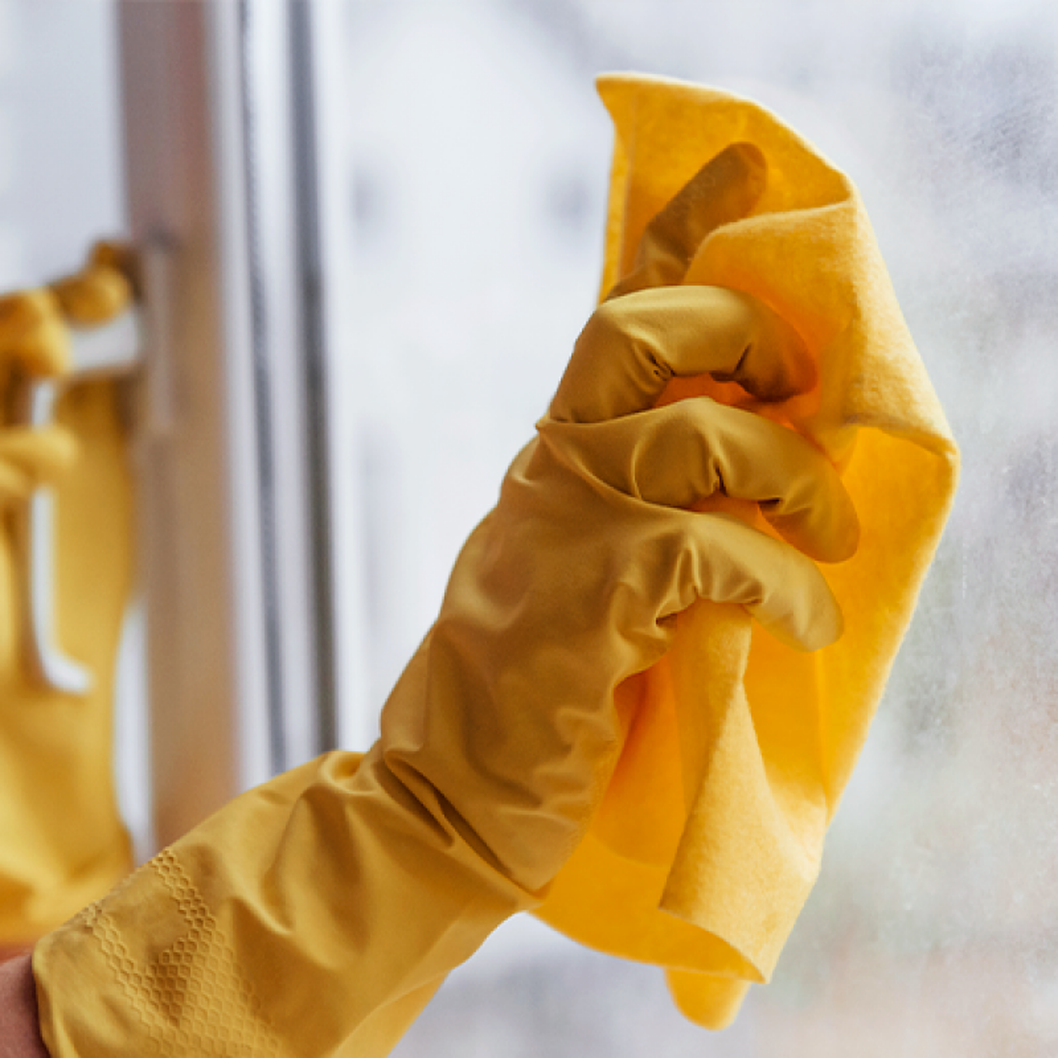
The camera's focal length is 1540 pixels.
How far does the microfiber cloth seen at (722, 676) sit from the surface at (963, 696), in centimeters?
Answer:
9.4 cm
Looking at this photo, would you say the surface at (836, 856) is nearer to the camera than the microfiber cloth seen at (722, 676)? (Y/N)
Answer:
N
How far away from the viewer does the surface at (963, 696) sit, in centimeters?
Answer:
44.0 cm
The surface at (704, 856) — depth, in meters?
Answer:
0.373 m
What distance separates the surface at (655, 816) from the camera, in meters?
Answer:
0.424 m
